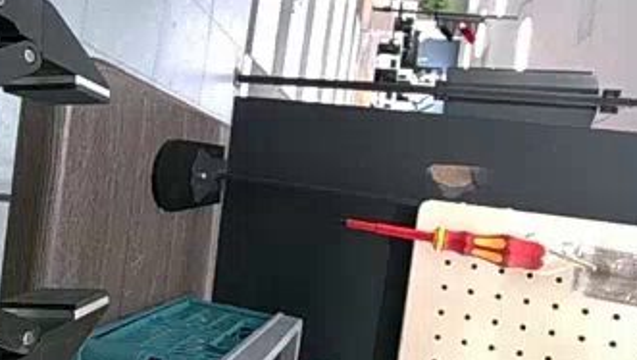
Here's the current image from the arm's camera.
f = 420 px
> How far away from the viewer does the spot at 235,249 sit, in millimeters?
Around 585 millimeters.
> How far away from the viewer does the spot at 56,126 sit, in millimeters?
Around 295 millimeters.
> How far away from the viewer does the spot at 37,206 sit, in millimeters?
Around 291 millimeters.
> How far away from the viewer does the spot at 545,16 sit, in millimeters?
Around 3647 millimeters.
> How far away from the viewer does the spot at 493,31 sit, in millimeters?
Around 3967 millimeters.
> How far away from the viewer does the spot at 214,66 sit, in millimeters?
Around 1919 millimeters.
